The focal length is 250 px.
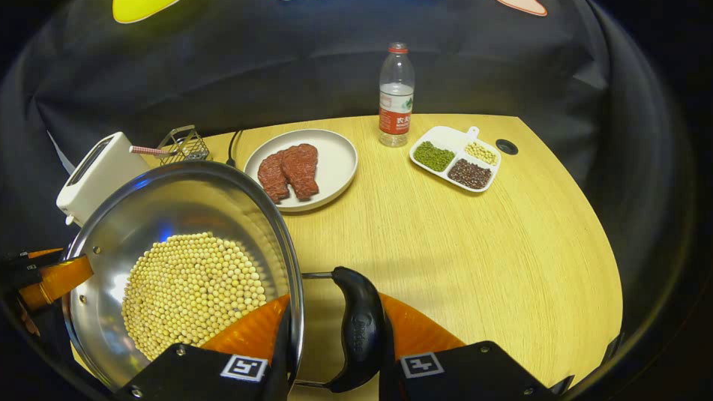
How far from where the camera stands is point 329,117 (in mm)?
573

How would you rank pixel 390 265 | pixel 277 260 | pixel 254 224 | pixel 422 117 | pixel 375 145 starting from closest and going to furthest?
pixel 277 260
pixel 254 224
pixel 390 265
pixel 375 145
pixel 422 117

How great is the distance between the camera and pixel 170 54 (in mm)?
317

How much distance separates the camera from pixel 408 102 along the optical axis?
0.390 meters

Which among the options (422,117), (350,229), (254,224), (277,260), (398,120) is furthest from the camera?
(422,117)

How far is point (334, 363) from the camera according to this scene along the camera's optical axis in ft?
0.706

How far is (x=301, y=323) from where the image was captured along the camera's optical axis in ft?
0.323

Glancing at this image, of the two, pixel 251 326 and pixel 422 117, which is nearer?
pixel 251 326

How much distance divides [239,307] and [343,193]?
0.908 ft

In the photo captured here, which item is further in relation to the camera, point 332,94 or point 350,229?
point 332,94

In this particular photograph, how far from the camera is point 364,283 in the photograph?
120 mm

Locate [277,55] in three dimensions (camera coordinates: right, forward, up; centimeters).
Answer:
(-15.9, 41.3, 36.0)

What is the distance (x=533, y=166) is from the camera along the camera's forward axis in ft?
1.358

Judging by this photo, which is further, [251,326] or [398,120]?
[398,120]

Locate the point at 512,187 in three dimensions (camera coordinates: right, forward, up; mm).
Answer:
(291, 379, 26)

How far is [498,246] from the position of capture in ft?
1.005

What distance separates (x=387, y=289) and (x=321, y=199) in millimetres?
176

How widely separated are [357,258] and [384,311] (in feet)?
0.702

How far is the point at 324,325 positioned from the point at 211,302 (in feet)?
0.461

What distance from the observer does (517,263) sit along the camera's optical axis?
0.928 ft

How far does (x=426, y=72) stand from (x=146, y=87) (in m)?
0.688

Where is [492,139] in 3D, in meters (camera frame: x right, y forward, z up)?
(0.322, 0.484, 0.159)

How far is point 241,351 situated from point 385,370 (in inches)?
2.14
